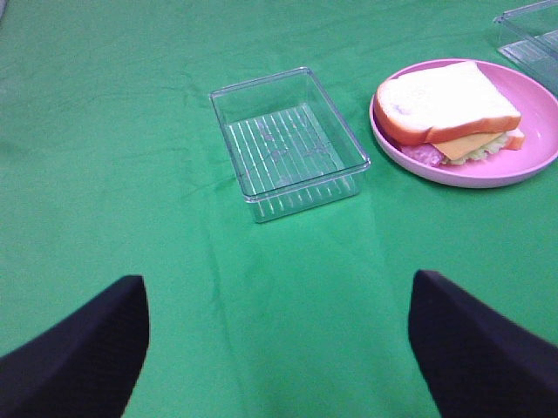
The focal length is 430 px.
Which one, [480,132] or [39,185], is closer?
[480,132]

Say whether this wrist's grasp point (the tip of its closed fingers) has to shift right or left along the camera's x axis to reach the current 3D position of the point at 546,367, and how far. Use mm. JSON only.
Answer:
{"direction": "right", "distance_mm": 45}

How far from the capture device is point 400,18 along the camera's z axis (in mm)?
702

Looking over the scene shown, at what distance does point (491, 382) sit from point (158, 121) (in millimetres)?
554

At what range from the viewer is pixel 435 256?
0.408m

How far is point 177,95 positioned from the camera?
61.8cm

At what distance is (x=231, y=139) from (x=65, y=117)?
9.78 inches

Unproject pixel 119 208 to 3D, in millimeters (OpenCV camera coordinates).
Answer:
(-176, 21, 484)

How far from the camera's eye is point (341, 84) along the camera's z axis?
1.966ft

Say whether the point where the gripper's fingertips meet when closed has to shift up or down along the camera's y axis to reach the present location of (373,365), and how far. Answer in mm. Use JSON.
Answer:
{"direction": "down", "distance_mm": 109}

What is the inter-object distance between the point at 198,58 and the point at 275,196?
0.358m

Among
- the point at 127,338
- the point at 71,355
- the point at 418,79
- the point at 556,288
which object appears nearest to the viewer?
the point at 71,355

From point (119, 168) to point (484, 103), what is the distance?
423 mm

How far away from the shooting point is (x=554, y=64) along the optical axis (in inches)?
21.16

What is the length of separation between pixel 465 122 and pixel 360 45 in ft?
0.884

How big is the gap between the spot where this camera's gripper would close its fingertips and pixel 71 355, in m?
0.056

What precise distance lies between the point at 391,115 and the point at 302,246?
17.4cm

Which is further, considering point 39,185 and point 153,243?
point 39,185

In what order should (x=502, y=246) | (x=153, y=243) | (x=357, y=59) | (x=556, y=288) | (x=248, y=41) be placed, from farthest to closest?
(x=248, y=41), (x=357, y=59), (x=153, y=243), (x=502, y=246), (x=556, y=288)

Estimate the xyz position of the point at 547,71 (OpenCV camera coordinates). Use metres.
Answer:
(0.344, -0.150, 0.551)

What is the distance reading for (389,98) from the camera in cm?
48.3

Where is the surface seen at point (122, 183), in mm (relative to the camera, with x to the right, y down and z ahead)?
(-182, -8, 509)

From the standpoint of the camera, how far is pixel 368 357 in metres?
0.352

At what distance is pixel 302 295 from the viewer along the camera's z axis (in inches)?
15.48

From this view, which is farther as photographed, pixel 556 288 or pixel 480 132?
pixel 480 132

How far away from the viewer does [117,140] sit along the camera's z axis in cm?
56.2

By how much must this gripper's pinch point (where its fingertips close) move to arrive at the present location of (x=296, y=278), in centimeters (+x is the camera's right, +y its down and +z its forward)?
(1.8, 5.2, 28.4)
